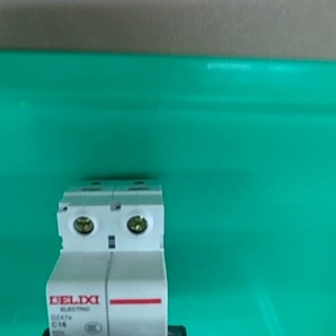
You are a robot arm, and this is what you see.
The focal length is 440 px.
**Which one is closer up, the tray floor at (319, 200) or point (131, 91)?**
I'd say point (131, 91).

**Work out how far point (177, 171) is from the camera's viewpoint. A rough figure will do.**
That's 0.19 metres.

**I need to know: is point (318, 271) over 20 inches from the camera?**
no

